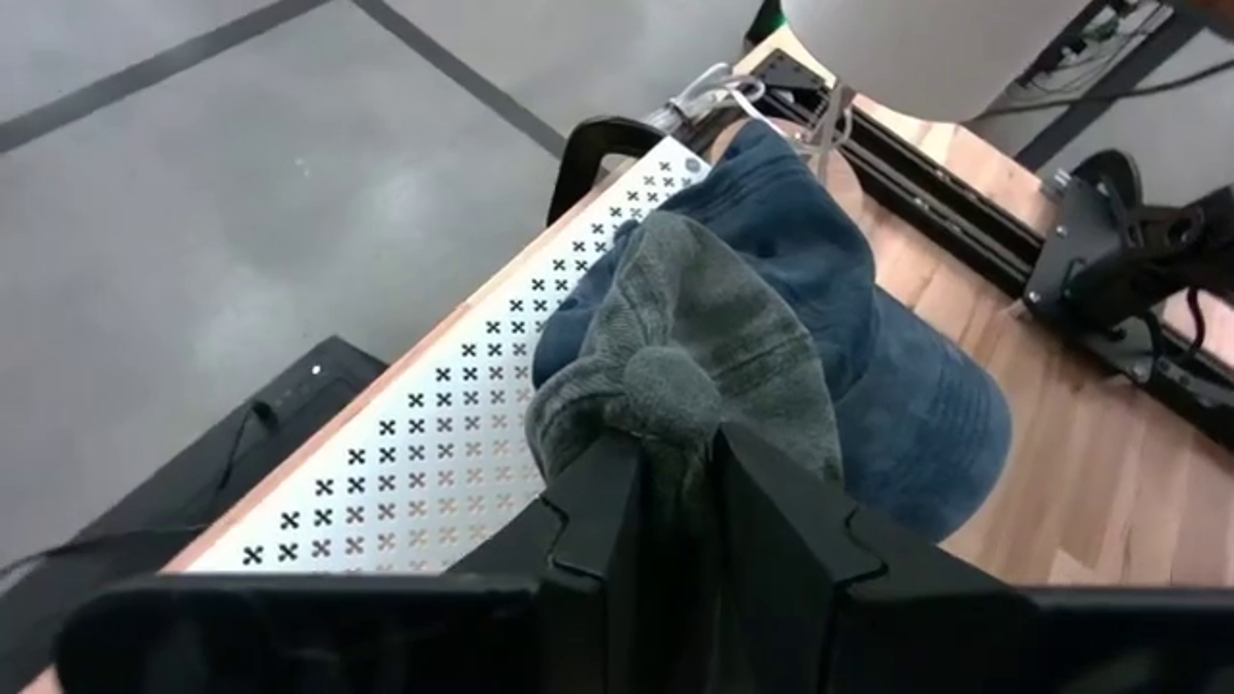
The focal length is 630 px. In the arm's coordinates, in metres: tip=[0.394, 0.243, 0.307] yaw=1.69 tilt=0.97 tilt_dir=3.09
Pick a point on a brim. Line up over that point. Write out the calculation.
Brim: pixel (922, 415)
Where the gripper would land: (679, 462)
Gap right in the picture ≈ 0.152 m
Gap up in the picture ≈ 0.086 m
Picture right, in the arm's axes = (cos(yaw), sin(yaw)) = (cos(1.69), sin(1.69)) = (-0.119, 0.993)
Picture up, in the arm's axes = (-sin(yaw), cos(yaw)) = (-0.993, -0.119)
Move = gap right * picture right + gap up * picture up = 0.152 * (-0.119, 0.993) + 0.086 * (-0.993, -0.119) = (-0.103, 0.141) m
Target = tip + move = (0.394, 0.243) + (-0.103, 0.141) = (0.291, 0.384) m
Length of the move = sqrt((-0.103)^2 + 0.141^2) = 0.175 m
Lined up before moving (within 0.02 m)? 0.175 >= 0.02, so no
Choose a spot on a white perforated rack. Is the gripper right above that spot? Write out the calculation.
White perforated rack: pixel (417, 480)
Where the gripper would land: (679, 462)
Gap right in the picture ≈ -0.058 m
Gap up in the picture ≈ 0.048 m (measured in the arm's xy plane; from this camera angle, the point appears below the landing spot)
Picture right, in the arm's axes = (cos(yaw), sin(yaw)) = (cos(1.69), sin(1.69)) = (-0.119, 0.993)
Picture up, in the arm's axes = (-sin(yaw), cos(yaw)) = (-0.993, -0.119)
Move = gap right * picture right + gap up * picture up = -0.058 * (-0.119, 0.993) + 0.048 * (-0.993, -0.119) = (-0.041, -0.063) m
Target = tip + move = (0.394, 0.243) + (-0.041, -0.063) = (0.353, 0.180) m
Length of the move = sqrt((-0.041)^2 + (-0.063)^2) = 0.075 m
Lined up (within 0.02 m)? 0.075 >= 0.02, so no
